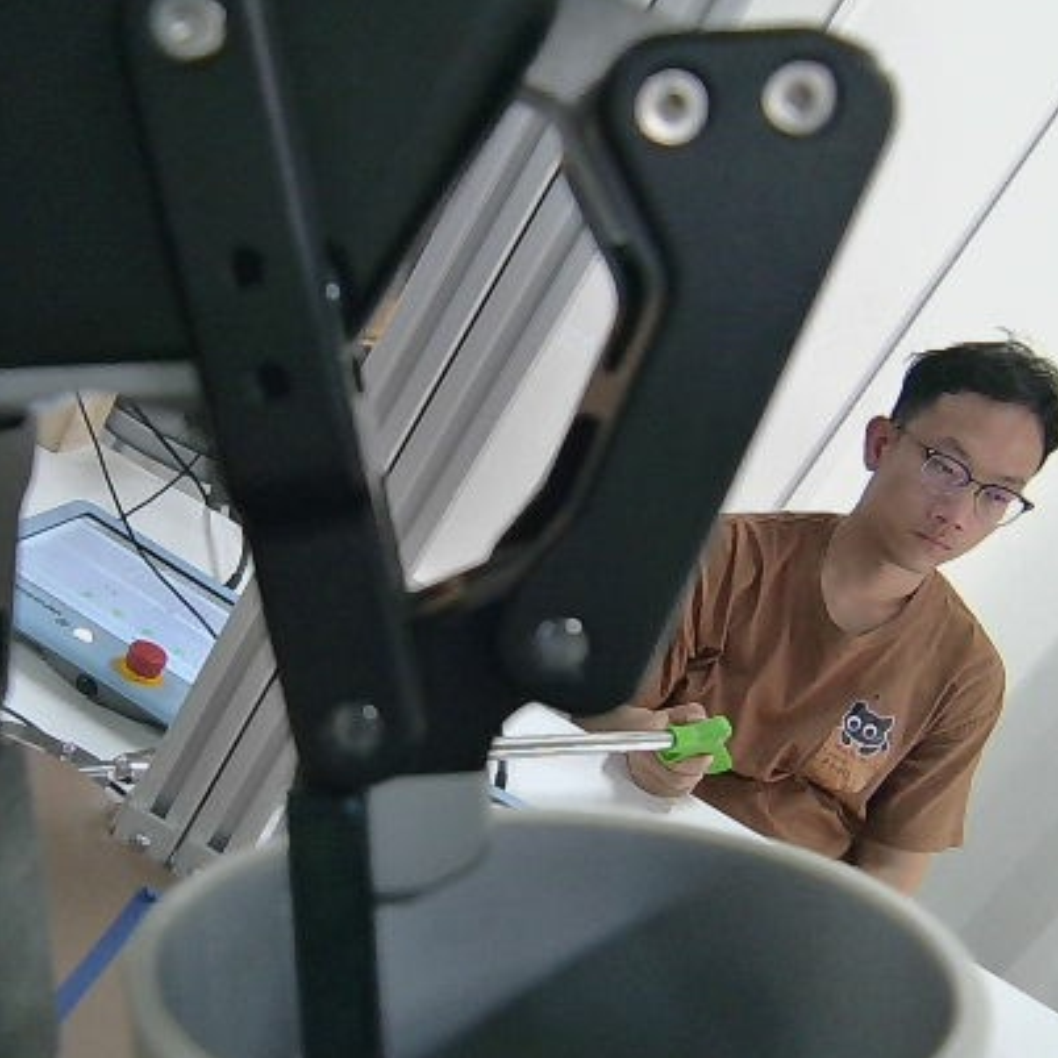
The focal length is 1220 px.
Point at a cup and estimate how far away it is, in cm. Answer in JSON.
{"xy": [659, 1025], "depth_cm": 15.4}
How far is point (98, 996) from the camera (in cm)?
50.4
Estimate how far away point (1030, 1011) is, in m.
1.26
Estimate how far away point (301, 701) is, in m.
0.11
